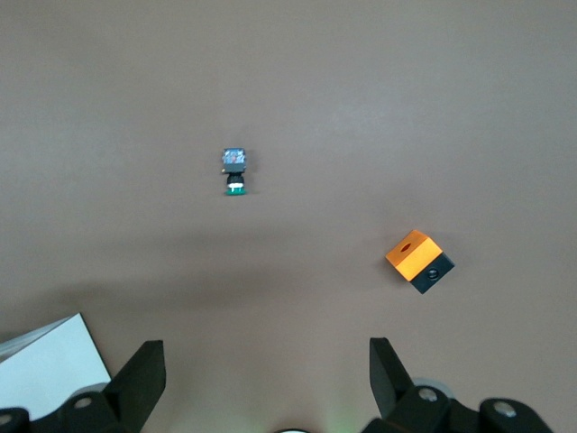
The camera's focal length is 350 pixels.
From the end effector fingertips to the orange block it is 43.9 centimetres.
